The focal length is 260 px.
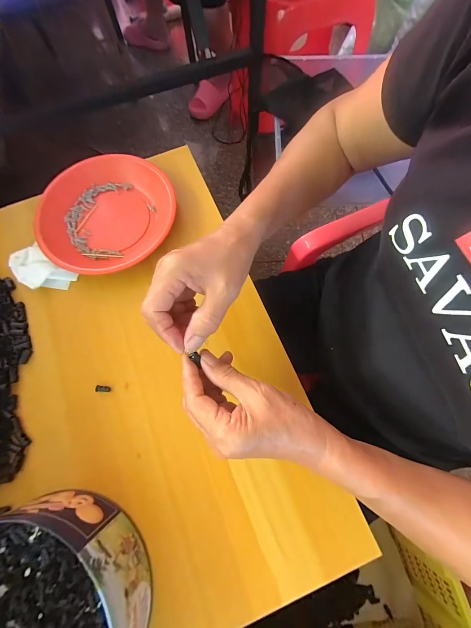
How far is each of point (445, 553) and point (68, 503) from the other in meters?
0.34

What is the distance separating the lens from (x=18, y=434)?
30.8 centimetres

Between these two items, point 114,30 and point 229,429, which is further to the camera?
point 114,30

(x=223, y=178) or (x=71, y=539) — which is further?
(x=223, y=178)

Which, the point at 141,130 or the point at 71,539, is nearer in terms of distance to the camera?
the point at 71,539

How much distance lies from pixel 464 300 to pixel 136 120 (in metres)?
1.32

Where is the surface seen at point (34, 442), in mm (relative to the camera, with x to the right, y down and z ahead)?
(-237, 152, 311)

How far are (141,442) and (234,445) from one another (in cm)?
15.6

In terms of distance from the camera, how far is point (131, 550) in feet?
0.84

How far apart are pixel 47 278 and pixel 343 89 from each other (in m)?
0.65

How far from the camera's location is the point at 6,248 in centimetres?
41.1

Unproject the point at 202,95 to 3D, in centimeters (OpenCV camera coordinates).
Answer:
(-14.4, -93.8, 113.5)

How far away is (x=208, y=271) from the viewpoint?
0.729 ft

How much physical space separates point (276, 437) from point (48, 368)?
29.2cm

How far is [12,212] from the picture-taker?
41.1cm

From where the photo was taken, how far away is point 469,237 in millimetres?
157

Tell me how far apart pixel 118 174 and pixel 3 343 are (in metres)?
0.28

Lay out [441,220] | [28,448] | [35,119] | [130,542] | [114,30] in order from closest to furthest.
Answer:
1. [441,220]
2. [130,542]
3. [28,448]
4. [35,119]
5. [114,30]

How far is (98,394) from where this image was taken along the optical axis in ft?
1.05

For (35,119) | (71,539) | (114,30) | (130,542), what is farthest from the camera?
(114,30)

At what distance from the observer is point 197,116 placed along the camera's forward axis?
1152 millimetres

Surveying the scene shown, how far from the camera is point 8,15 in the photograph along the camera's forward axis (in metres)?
1.00

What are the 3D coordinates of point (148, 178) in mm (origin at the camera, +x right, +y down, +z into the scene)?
(-132, -205, 400)
